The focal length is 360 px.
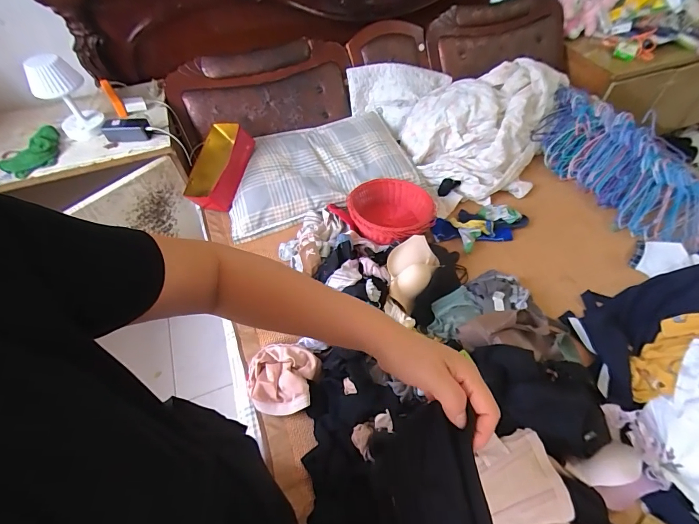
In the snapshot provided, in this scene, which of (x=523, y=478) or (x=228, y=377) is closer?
(x=523, y=478)

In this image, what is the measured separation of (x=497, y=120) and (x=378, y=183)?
19.49 inches

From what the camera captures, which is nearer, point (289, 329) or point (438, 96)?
point (289, 329)

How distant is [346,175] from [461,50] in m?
0.77

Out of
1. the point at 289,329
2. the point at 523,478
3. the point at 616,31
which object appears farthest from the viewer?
the point at 616,31

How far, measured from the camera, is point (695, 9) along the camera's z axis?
159.6 cm

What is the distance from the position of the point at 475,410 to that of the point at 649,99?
6.580 ft

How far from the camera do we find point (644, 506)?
733mm

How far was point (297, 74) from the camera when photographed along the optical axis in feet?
4.48

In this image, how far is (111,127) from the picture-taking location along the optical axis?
109.3cm

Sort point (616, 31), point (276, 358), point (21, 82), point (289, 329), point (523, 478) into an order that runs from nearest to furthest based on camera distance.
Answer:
point (289, 329), point (523, 478), point (276, 358), point (21, 82), point (616, 31)

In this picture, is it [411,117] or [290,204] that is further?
[411,117]

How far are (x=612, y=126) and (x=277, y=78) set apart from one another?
3.970 ft

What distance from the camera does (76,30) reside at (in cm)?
114.8

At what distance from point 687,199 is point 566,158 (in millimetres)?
385

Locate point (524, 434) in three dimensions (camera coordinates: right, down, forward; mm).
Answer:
(344, 339, 700)

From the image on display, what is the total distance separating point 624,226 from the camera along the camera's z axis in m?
1.16

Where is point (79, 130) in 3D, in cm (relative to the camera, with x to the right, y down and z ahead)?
(-85.7, -41.6, 113.2)

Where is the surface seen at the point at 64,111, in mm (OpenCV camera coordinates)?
(-927, -489, 1161)

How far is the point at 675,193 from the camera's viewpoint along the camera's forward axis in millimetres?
1174

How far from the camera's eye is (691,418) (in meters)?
0.76

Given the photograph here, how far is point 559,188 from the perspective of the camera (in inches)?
50.35

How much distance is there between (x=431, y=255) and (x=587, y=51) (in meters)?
1.50
